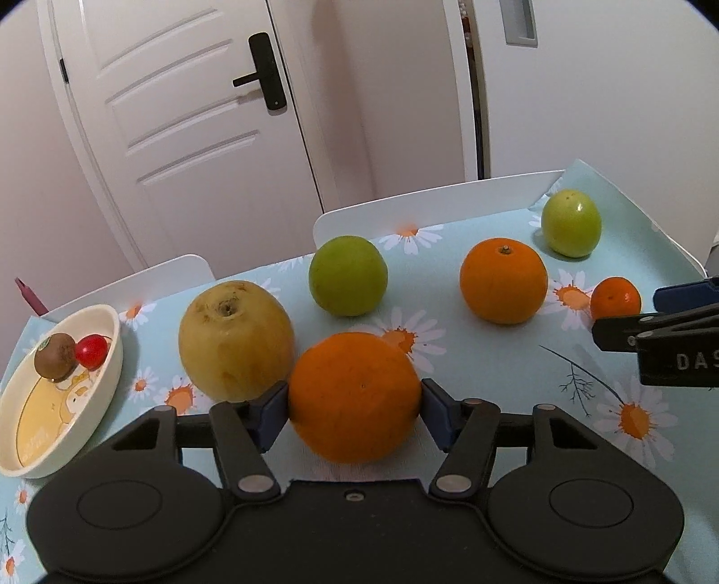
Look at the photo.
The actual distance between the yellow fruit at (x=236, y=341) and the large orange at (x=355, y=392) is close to 2.9 inches.
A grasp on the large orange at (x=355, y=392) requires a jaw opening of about 2.1 inches.
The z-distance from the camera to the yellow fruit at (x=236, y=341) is 6.4 inches.
